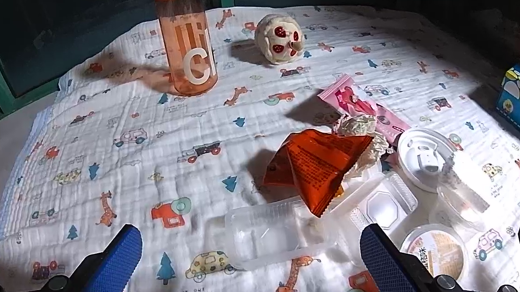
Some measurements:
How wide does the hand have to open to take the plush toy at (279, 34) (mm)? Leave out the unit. 84
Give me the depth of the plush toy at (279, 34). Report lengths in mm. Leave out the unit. 413
